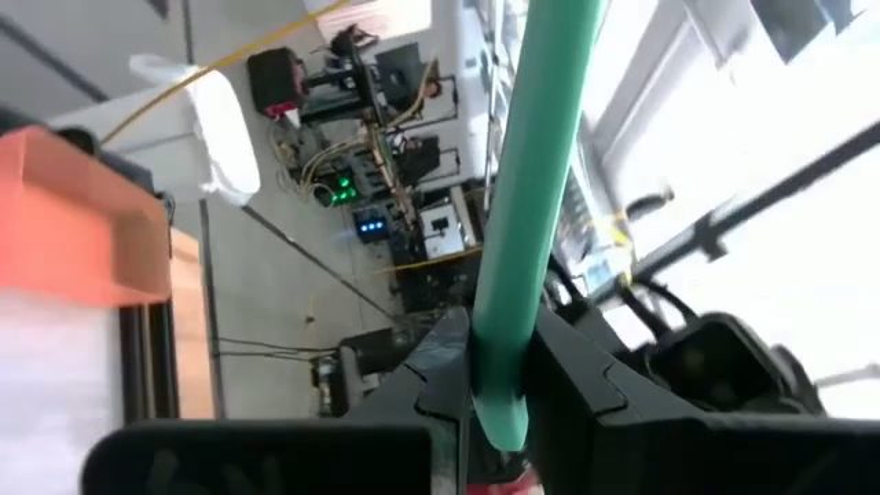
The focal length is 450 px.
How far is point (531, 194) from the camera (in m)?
0.071
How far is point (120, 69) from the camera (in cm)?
204.2
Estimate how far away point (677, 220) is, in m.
3.713
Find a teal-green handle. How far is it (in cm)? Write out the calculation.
Position in the image: (520, 252)
Edge pixels: (489, 214), (554, 226)
Size in pixels = sqrt((554 - 489)^2 + (226 - 214)^2) = 66 px
Physical size ≈ 1.1 cm
Depth = focal length * physical size / size in pixels = 450 * 1.1 / 66 = 7.5 cm
